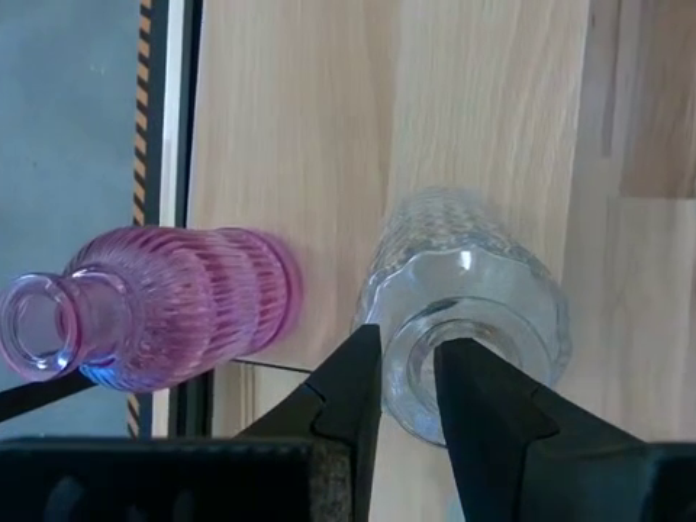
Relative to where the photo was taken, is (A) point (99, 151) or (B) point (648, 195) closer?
(B) point (648, 195)

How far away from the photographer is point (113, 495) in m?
0.036

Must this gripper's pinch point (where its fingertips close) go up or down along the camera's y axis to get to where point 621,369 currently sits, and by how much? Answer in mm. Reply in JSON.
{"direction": "down", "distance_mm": 39}

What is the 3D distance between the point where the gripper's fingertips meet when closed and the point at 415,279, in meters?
0.017

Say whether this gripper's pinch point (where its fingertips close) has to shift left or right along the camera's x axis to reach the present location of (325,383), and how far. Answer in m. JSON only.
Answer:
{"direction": "left", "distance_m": 0.019}

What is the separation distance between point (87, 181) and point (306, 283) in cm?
133.6

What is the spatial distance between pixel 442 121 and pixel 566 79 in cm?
5.9

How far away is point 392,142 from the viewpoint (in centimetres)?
23.2

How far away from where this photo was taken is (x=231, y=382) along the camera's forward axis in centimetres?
30.7

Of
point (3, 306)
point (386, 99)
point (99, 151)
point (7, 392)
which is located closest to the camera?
point (3, 306)

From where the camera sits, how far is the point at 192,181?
0.855 feet

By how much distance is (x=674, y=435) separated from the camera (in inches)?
9.45

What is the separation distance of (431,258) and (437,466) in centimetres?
20.2

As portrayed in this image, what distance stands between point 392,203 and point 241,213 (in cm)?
8.1

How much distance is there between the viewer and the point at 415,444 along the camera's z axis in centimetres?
27.7

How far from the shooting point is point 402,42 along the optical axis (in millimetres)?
229

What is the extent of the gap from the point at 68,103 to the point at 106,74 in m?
0.145

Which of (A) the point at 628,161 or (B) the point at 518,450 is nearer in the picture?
(B) the point at 518,450

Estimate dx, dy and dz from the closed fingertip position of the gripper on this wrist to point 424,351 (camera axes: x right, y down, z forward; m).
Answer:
(0.001, 0.000, -0.005)

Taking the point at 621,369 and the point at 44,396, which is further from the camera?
the point at 621,369

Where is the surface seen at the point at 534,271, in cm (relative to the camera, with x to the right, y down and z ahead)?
(4.8, 0.3, 11.9)

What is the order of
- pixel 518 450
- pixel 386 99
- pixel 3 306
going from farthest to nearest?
pixel 386 99
pixel 3 306
pixel 518 450

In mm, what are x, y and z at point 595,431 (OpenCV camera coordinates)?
(32, 22, 59)

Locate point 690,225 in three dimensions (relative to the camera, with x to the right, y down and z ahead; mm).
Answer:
(180, -19, 236)

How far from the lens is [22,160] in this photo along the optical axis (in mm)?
1411

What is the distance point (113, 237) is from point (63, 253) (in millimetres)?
1418

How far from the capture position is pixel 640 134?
0.242m
